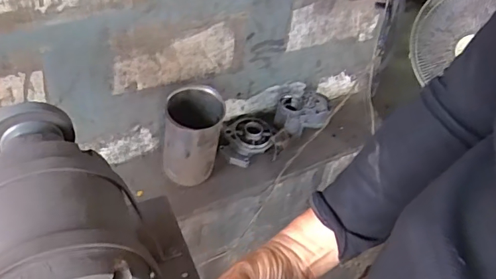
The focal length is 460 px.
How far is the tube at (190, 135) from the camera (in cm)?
100.3
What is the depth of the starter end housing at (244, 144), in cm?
113.6
